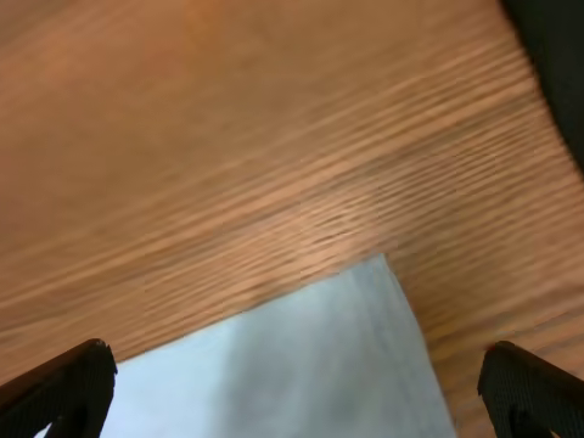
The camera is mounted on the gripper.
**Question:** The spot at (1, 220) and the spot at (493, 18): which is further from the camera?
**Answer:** the spot at (1, 220)

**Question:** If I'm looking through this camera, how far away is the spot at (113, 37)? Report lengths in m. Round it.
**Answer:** 0.22 m

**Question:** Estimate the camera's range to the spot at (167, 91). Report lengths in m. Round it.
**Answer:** 0.21 m

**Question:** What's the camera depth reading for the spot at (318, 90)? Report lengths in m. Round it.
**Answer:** 0.20 m

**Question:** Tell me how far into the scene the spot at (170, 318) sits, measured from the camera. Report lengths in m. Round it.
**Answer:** 0.19 m

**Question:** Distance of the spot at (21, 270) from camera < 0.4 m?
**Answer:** yes

